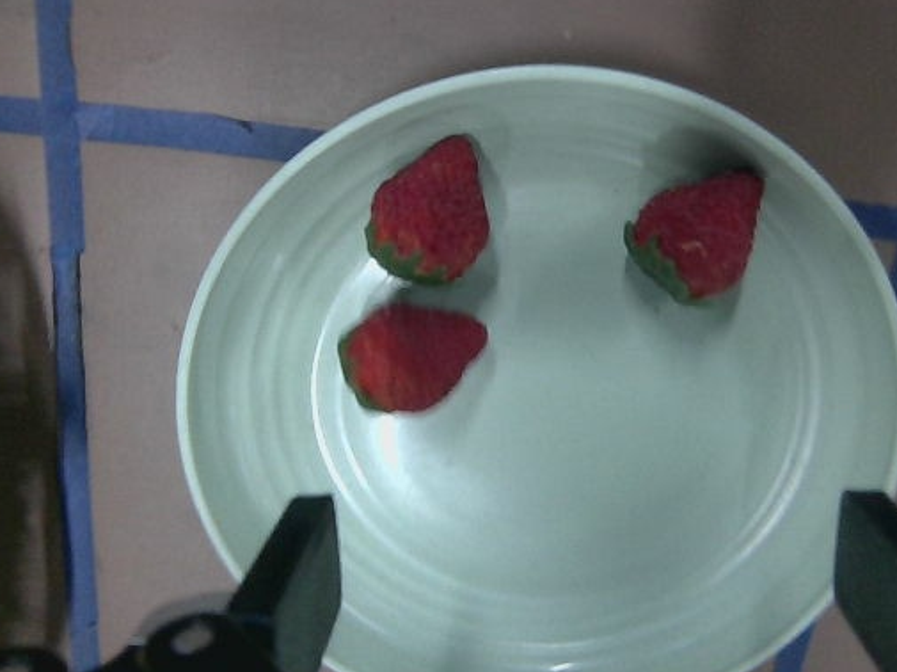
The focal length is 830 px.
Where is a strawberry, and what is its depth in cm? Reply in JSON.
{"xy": [427, 232], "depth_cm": 19.7}
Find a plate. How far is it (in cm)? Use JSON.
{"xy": [588, 541], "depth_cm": 24.9}
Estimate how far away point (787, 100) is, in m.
0.217
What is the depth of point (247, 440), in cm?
23.1
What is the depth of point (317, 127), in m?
0.220
